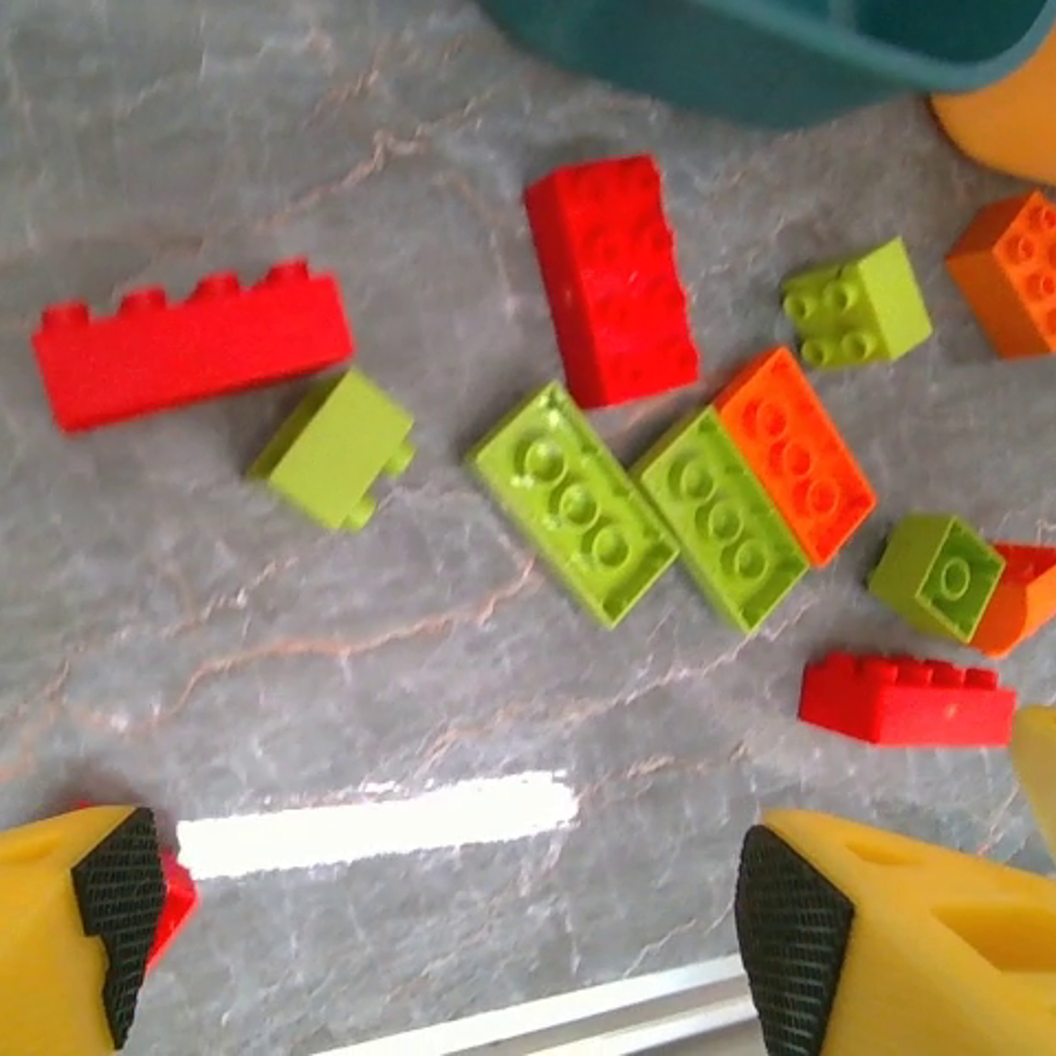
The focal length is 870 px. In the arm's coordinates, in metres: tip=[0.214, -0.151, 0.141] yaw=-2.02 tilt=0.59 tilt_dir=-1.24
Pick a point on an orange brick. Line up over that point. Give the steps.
Orange brick: at (1024, 280)
Spot straight below the gripper: (224, 653)
Offset right in the picture: about 0.269 m
Offset up in the picture: about 0.106 m
Picture right, in the arm's axes = (cos(yaw), sin(yaw)) = (cos(-2.02), sin(-2.02)) = (-0.434, -0.901)
Picture up, in the arm's axes = (-sin(yaw), cos(yaw)) = (0.901, -0.434)
Move = offset right * picture right + offset up * picture up = 0.269 * (-0.434, -0.901) + 0.106 * (0.901, -0.434) = (-0.021, -0.288) m
Target = tip + move = (0.214, -0.151) + (-0.021, -0.288) = (0.193, -0.439) m
Length of the move = sqrt((-0.021)^2 + (-0.288)^2) = 0.289 m
Already lined up (within 0.02 m)? 0.289 >= 0.02, so no
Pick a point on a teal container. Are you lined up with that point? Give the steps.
Teal container: at (773, 64)
Spot straight below the gripper: (224, 653)
Offset right in the picture: about 0.123 m
Offset up in the picture: about 0.138 m
Picture right, in the arm's axes = (cos(yaw), sin(yaw)) = (cos(-2.02), sin(-2.02)) = (-0.434, -0.901)
Picture up, in the arm's axes = (-sin(yaw), cos(yaw)) = (0.901, -0.434)
Move = offset right * picture right + offset up * picture up = 0.123 * (-0.434, -0.901) + 0.138 * (0.901, -0.434) = (0.071, -0.171) m
Target = tip + move = (0.214, -0.151) + (0.071, -0.171) = (0.285, -0.322) m
Length of the move = sqrt(0.071^2 + (-0.171)^2) = 0.185 m
Lined up (within 0.02 m)? 0.185 >= 0.02, so no
